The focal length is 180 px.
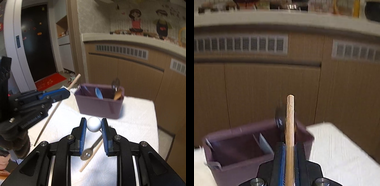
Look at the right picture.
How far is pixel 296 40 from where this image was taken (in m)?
0.736

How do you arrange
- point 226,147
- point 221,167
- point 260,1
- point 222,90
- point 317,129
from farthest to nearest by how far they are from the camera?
1. point 260,1
2. point 222,90
3. point 317,129
4. point 226,147
5. point 221,167

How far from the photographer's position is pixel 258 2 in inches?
46.58

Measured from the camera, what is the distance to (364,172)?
36.1cm

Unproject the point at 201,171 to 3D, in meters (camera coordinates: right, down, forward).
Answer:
(-0.195, 0.174, 0.341)

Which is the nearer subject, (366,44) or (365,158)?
(365,158)

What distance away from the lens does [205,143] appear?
28.3 cm

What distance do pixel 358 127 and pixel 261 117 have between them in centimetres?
51.5

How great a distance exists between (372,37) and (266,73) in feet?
1.664

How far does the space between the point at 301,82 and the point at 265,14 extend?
34.2 cm

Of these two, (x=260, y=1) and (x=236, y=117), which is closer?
(x=236, y=117)

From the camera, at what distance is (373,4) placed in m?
0.730

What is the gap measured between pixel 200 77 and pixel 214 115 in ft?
0.720

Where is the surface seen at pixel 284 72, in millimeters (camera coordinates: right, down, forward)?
(-11, -90, 796)

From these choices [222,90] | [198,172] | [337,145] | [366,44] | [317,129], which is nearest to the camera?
[198,172]

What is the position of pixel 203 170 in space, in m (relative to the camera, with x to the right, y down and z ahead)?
(-0.190, 0.171, 0.346)

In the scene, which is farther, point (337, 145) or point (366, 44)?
point (366, 44)

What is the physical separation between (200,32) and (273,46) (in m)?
0.352

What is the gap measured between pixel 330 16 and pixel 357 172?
0.581m

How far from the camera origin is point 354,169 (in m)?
0.373

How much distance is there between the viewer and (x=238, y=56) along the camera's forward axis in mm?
773

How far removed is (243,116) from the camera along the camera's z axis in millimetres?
897

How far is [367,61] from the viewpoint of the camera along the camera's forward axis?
757mm
